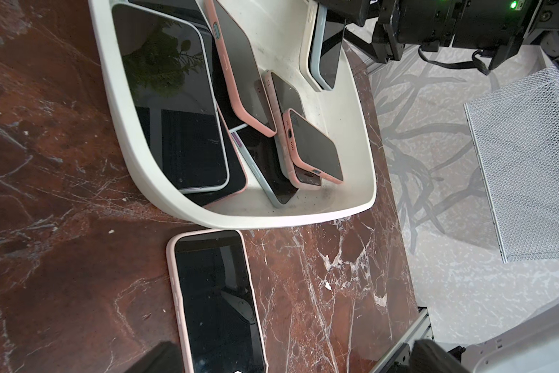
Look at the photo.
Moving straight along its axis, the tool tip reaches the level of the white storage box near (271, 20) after 356 millimetres.
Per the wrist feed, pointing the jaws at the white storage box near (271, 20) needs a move up.
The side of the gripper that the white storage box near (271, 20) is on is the left.
